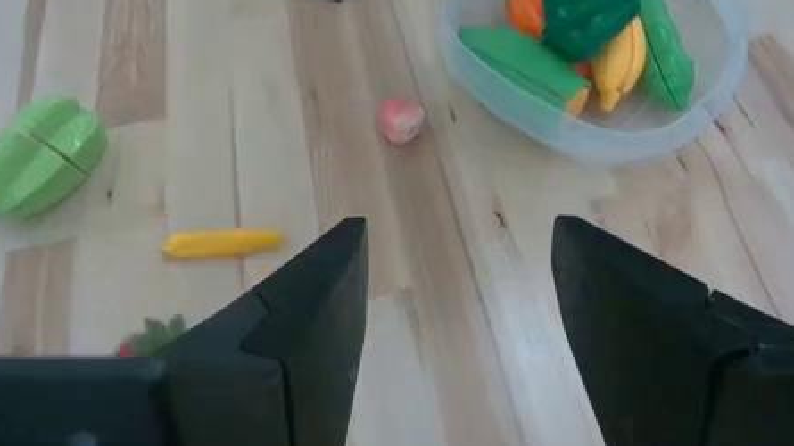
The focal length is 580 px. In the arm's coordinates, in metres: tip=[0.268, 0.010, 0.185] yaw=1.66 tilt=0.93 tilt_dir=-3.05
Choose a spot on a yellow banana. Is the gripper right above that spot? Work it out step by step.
Yellow banana: pixel (623, 61)
Going straight down, the gripper lands at: (434, 405)
Offset right in the picture ≈ 0.117 m
Offset up in the picture ≈ 0.181 m
Picture right, in the arm's axes = (cos(yaw), sin(yaw)) = (cos(1.66), sin(1.66)) = (-0.089, 0.996)
Picture up, in the arm's axes = (-sin(yaw), cos(yaw)) = (-0.996, -0.089)
Move = offset right × picture right + offset up × picture up = 0.117 × (-0.089, 0.996) + 0.181 × (-0.996, -0.089) = (-0.191, 0.100) m
Goal = tip + move = (0.268, 0.010) + (-0.191, 0.100) = (0.077, 0.110) m
Length of the move = √((-0.191)² + 0.100²) = 0.216 m
Lined up (within 0.02 m)? 0.216 ≥ 0.02, so no
